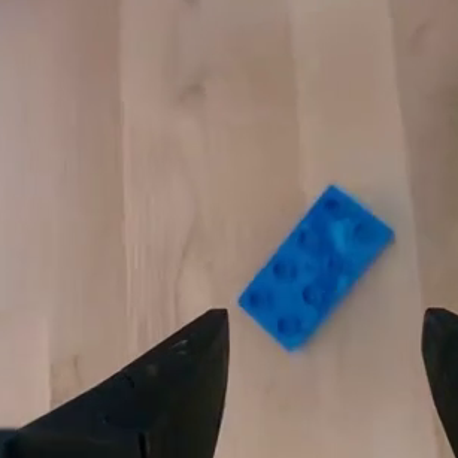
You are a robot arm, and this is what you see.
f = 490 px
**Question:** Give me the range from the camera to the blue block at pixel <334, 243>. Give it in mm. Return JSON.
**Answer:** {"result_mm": 186}

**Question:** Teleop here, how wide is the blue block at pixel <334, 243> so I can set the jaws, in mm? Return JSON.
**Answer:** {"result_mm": 32}

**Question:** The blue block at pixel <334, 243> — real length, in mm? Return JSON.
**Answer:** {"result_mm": 60}

